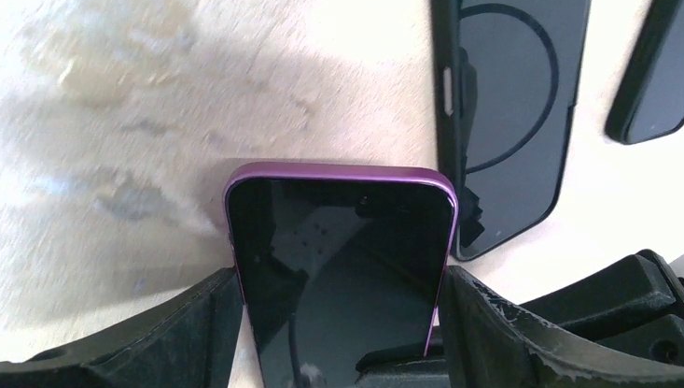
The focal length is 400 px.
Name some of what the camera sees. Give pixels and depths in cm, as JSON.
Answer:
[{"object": "black phone case", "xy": [508, 109], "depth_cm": 16.8}, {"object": "purple-rimmed phone", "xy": [340, 232], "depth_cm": 12.9}]

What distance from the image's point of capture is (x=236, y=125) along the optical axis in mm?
129

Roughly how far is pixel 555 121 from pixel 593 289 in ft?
0.266

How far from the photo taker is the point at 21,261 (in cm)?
11.8

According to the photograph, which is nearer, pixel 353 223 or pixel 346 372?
pixel 353 223

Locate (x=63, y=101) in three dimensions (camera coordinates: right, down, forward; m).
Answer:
(-0.070, -0.023, 0.105)

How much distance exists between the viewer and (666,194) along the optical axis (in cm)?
34.2

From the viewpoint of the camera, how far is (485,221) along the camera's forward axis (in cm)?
19.7

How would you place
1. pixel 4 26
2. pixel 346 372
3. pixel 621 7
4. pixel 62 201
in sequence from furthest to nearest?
1. pixel 621 7
2. pixel 346 372
3. pixel 62 201
4. pixel 4 26

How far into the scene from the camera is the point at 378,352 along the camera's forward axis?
16.2 centimetres

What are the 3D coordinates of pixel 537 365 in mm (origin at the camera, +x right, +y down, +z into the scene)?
(33, 29, 66)

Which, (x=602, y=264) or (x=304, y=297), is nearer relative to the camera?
(x=304, y=297)

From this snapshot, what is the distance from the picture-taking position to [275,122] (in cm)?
13.5

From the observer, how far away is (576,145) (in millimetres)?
230

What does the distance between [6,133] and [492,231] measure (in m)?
0.193

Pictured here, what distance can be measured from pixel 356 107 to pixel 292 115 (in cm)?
2.5

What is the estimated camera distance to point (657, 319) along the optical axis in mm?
128

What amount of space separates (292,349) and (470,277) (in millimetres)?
78
